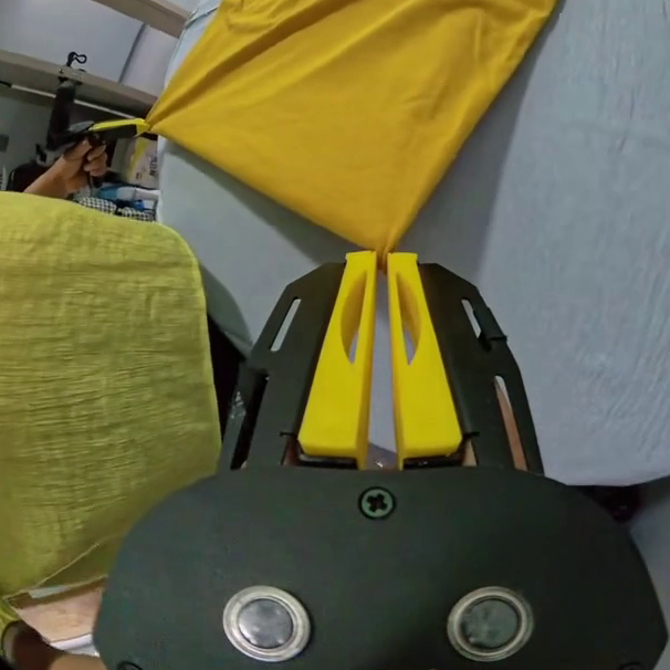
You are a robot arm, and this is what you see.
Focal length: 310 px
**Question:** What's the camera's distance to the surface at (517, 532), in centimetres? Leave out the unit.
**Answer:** 4.4

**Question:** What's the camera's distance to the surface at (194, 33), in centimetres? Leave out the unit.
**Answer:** 51.6

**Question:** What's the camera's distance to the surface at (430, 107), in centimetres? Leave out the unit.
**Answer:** 21.7

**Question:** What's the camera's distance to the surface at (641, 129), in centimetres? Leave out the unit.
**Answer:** 13.4

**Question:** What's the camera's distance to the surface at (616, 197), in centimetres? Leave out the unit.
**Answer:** 16.7

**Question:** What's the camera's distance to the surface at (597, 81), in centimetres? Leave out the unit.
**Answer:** 14.3

